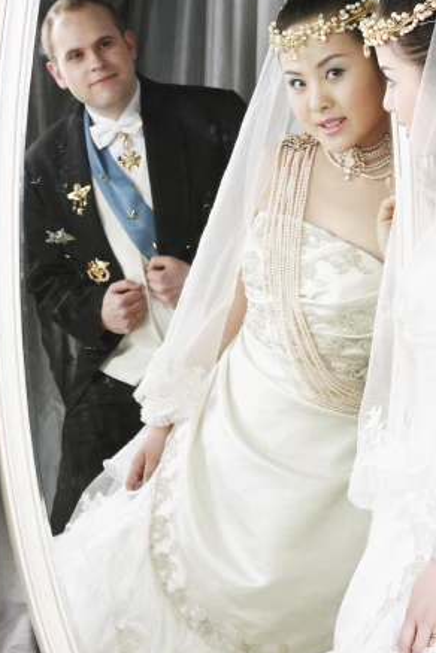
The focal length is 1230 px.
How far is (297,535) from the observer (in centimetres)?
177

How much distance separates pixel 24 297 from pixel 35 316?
0.09 feet

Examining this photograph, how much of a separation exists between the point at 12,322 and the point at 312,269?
16.4 inches

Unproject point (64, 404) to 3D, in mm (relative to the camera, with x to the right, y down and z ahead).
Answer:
(-205, 105, 1661)

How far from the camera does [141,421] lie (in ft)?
5.56

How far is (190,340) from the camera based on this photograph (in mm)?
1712

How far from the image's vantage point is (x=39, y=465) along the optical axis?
1.66 m

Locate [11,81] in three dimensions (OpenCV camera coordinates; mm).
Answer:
(-267, -317, 1617)

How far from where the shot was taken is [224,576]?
5.72ft

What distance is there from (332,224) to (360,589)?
1.68 feet

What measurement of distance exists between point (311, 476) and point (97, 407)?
0.33 metres

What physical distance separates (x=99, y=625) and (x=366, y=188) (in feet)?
2.36

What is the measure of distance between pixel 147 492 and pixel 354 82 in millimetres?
640

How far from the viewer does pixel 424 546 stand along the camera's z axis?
134 cm

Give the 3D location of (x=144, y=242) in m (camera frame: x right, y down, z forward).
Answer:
(-0.10, -0.11, 1.67)

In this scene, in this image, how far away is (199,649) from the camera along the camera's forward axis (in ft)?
5.69

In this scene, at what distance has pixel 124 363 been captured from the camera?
5.52ft

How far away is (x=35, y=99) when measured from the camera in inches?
63.9
